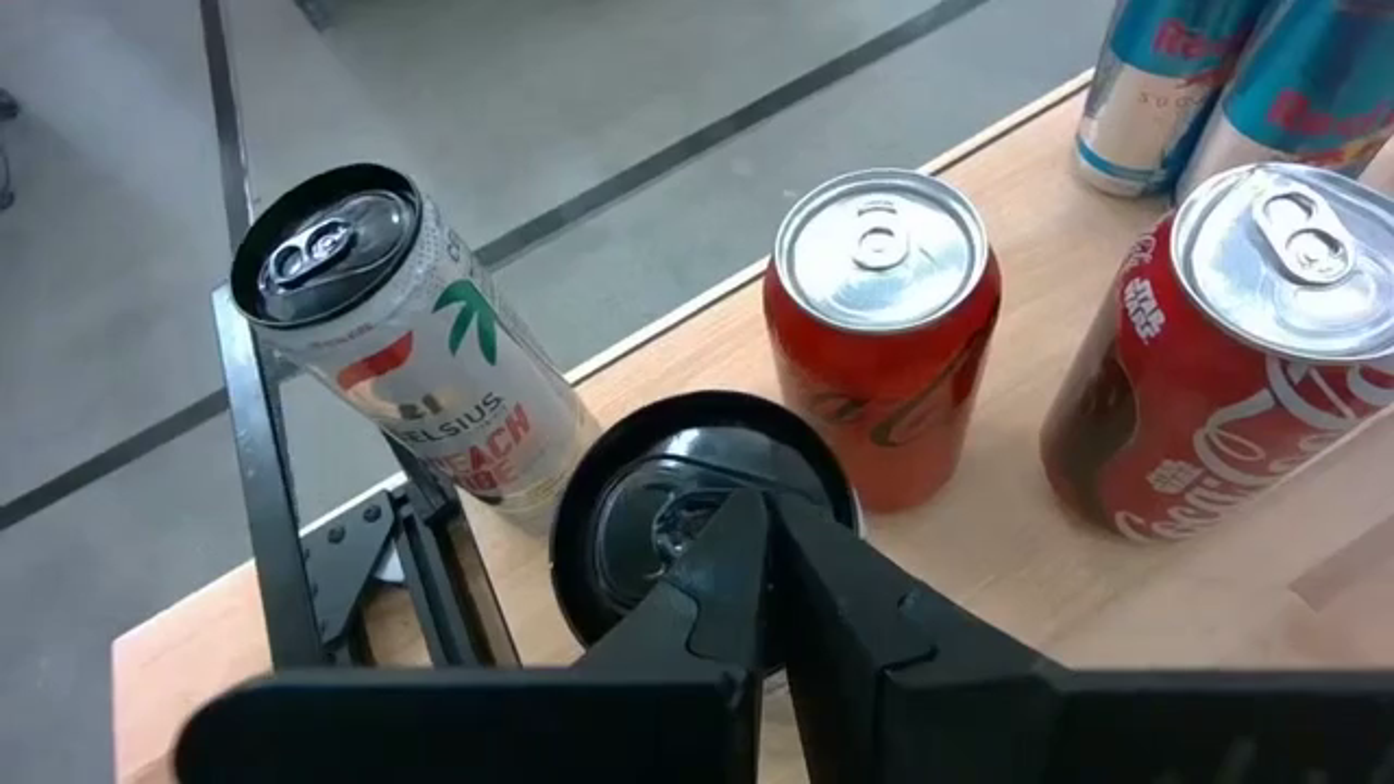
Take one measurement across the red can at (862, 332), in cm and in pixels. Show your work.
Physical size ≈ 6.0 cm
Opposite edges: (766, 306), (980, 365)
Apparent size = √((980 − 766)² + (365 − 306)²) = 222 px
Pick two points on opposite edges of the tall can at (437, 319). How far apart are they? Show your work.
Physical size ≈ 5.2 cm
Opposite edges: (366, 414), (478, 267)
Apparent size = √((478 − 366)² + (414 − 267)²) = 185 px
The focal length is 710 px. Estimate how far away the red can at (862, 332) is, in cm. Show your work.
Depth = focal length × physical size / apparent size = 710 × 6.0 / 222 = 19.2 cm
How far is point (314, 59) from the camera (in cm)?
226.2
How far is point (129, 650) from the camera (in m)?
0.37
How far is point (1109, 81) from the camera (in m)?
0.28
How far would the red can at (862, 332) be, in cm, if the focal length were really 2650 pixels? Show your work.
Depth = focal length × physical size / apparent size = 2650 × 6.0 / 222 = 71.6 cm
